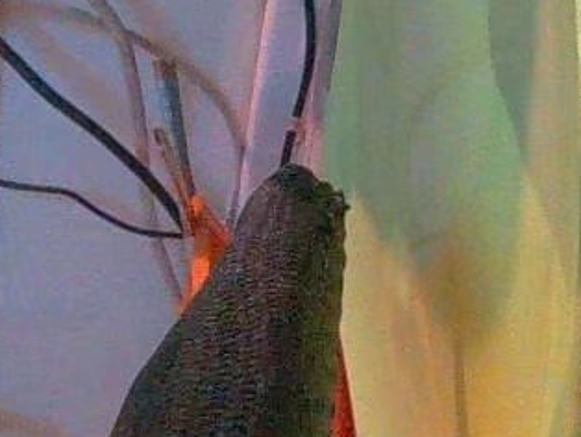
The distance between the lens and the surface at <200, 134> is 19 inches.
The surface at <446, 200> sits 6 inches from the camera.
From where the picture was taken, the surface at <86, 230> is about 20 inches away.
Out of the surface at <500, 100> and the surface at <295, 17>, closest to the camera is the surface at <500, 100>.
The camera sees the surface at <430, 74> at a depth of 6 inches.
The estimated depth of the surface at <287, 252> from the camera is 3 inches.
